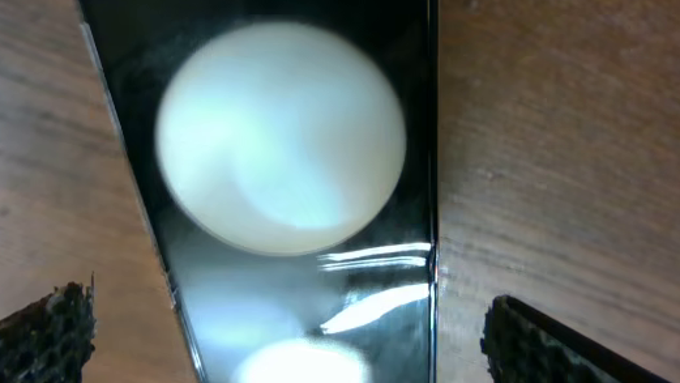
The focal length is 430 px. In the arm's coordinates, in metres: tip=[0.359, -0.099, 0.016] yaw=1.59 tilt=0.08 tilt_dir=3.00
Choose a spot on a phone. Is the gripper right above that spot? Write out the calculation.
Phone: at (309, 324)
Where the gripper would land: (292, 261)
Gap right in the picture ≈ 0.005 m
Gap up in the picture ≈ -0.022 m
Picture right, in the arm's axes = (cos(yaw), sin(yaw)) = (cos(1.59), sin(1.59)) = (-0.019, 1.000)
Picture up, in the arm's axes = (-sin(yaw), cos(yaw)) = (-1.000, -0.019)
Move = gap right × picture right + gap up × picture up = 0.005 × (-0.019, 1.000) + (-0.022) × (-1.000, -0.019) = (0.022, 0.005) m
New position = tip + move = (0.359, -0.099) + (0.022, 0.005) = (0.381, -0.094) m
Distance to move = √(0.022² + 0.005²) = 0.023 m
Lined up (within 0.02 m)? 0.023 ≥ 0.02, so no
